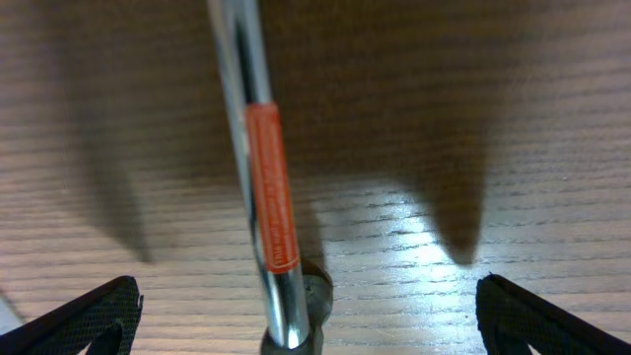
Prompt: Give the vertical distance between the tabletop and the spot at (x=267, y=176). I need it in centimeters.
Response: 2.7 centimeters

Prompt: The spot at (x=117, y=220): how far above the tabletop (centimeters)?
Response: 0.0 centimeters

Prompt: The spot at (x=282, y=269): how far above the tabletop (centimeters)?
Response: 3.0 centimeters

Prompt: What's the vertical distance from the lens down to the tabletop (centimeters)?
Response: 8.4 centimeters

